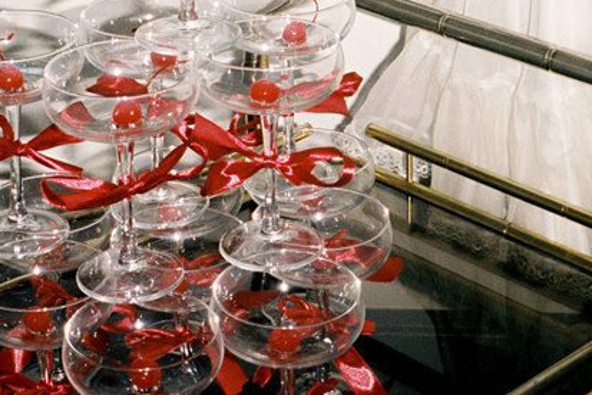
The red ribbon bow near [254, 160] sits 1.21 m from the camera.
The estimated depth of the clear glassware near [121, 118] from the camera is 1.12 m.
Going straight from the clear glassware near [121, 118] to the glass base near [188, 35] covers 0.14 m.
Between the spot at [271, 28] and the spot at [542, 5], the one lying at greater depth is the spot at [542, 5].
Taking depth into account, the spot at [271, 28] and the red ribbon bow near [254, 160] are 0.09 m apart.
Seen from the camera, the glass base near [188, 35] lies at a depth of 1.24 m.
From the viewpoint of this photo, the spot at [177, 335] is 1.14 m away.
